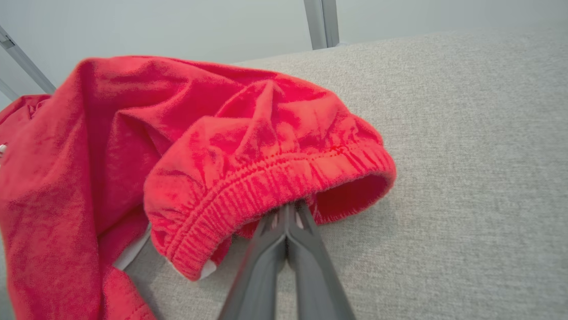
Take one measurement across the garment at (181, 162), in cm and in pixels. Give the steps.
Real size ~ 16.8 cm
Edge pixels: (7, 279), (304, 81)
Size in the image = sqrt((304 - 7)**2 + (279 - 81)**2) = 357 px
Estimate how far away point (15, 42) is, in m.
0.727
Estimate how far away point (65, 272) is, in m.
0.122
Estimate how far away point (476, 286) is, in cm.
10.5
